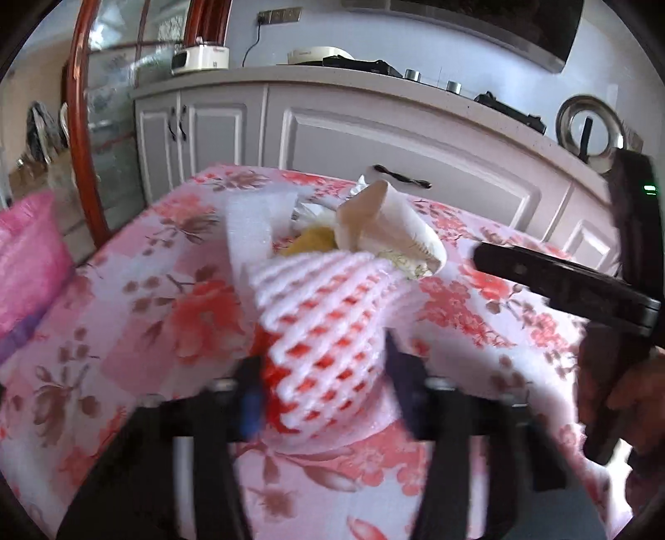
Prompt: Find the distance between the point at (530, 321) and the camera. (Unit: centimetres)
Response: 21.0 centimetres

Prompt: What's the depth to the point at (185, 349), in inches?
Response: 5.6 inches

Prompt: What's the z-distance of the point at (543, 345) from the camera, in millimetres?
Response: 185 millimetres

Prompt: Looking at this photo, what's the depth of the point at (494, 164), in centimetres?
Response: 40.1 centimetres

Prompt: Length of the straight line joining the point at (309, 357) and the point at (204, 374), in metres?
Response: 0.083 metres

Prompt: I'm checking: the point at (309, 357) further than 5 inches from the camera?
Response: No

